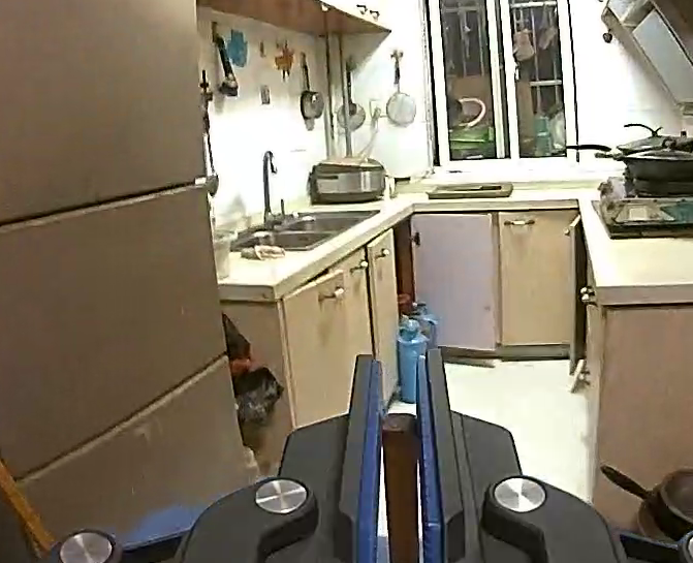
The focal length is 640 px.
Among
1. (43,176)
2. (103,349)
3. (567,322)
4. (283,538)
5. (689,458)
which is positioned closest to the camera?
(283,538)

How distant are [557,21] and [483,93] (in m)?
0.58

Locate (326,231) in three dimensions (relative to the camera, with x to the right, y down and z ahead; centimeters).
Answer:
(-7.3, -18.3, 235.5)

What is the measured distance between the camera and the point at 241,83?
8.362ft

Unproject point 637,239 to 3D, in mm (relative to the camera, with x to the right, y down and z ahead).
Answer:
(889, -115, 1804)

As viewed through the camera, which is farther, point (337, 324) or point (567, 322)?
point (567, 322)

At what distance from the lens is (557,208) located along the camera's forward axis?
2.75 m

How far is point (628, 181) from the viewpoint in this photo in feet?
6.54

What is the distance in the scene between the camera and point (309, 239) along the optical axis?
87.08 inches

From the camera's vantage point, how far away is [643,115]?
9.381 ft

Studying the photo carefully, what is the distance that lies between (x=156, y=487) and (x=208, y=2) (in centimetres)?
175.6

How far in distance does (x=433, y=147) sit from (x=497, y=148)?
355 mm

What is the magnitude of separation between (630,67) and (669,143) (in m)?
1.14

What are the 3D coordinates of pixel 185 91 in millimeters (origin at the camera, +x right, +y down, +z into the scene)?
(-304, -346, 1121)

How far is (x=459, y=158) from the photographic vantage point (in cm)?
344.2

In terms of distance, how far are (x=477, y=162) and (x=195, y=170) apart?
249.7 centimetres

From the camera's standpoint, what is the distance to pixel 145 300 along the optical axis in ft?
3.44

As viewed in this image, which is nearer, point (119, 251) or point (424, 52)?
point (119, 251)

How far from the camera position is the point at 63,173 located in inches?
33.99

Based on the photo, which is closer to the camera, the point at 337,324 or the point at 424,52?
the point at 337,324

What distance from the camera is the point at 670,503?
126.6 cm

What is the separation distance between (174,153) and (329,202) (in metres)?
2.06

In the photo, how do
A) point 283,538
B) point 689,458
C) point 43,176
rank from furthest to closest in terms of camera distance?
point 689,458, point 43,176, point 283,538
